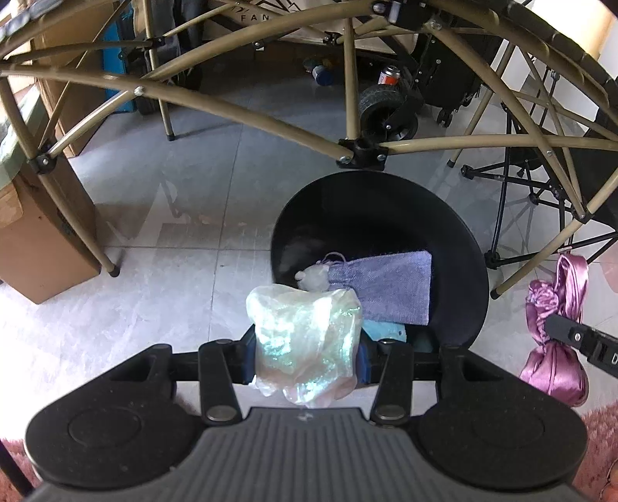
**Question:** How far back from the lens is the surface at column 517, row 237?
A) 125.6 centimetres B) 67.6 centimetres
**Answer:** B

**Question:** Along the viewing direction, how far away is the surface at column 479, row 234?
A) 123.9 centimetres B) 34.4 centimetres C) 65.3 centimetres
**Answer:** C

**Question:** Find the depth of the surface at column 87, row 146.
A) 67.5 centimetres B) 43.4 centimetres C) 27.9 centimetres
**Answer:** A

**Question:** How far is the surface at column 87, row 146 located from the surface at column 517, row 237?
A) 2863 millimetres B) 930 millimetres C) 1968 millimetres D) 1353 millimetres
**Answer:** D

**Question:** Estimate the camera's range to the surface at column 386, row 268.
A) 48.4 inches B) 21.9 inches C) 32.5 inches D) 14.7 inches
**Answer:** D

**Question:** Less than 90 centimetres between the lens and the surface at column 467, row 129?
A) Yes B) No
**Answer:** A

